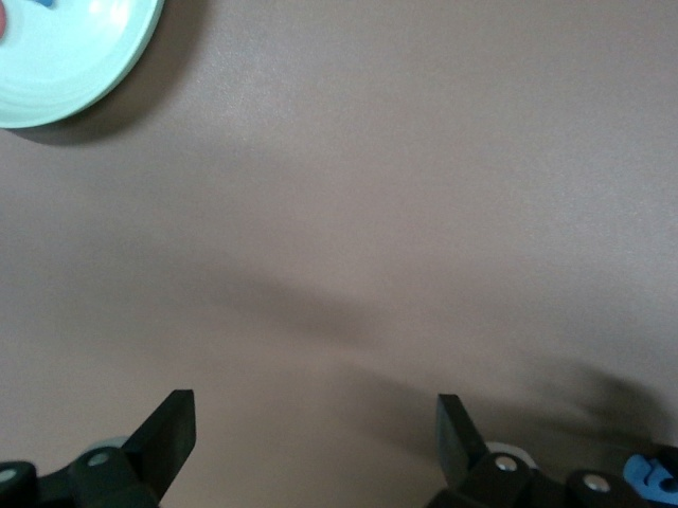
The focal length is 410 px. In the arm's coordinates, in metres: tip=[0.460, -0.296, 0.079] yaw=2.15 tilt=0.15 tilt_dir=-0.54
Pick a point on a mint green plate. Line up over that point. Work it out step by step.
Mint green plate: pixel (67, 52)
Spot straight below the gripper: (344, 339)
Error right in the image: about -0.156 m
Error up in the image: about 0.171 m
Image right, in the arm's axes = (cos(yaw), sin(yaw)) = (cos(2.15), sin(2.15)) = (-0.547, 0.837)
Image up, in the arm's axes = (-sin(yaw), cos(yaw)) = (-0.837, -0.547)
Move = error right * image right + error up * image up = -0.156 * (-0.547, 0.837) + 0.171 * (-0.837, -0.547) = (-0.058, -0.224) m
New position = tip + move = (0.460, -0.296) + (-0.058, -0.224) = (0.402, -0.520) m
Distance to move = sqrt((-0.058)^2 + (-0.224)^2) = 0.231 m
Already lined up (within 0.02 m)? 0.231 >= 0.02, so no
